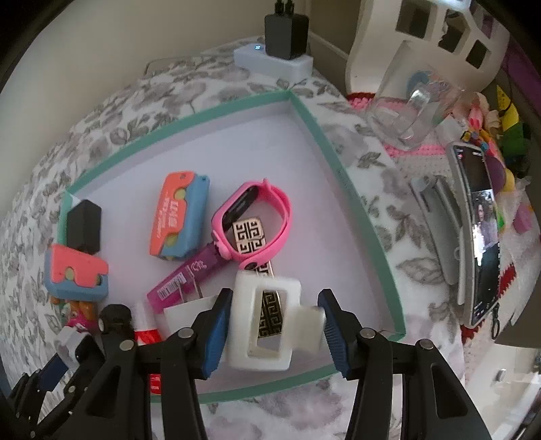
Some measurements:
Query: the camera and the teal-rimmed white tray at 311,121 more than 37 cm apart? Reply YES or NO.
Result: NO.
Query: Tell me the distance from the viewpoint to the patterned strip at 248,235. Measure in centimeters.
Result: 14.0 cm.
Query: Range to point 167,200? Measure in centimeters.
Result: 14.4 cm.
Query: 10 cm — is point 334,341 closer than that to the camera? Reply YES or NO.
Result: YES.
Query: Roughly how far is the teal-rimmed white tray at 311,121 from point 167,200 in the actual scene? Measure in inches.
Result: 5.4 in.
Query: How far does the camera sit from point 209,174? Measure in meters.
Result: 0.175 m.
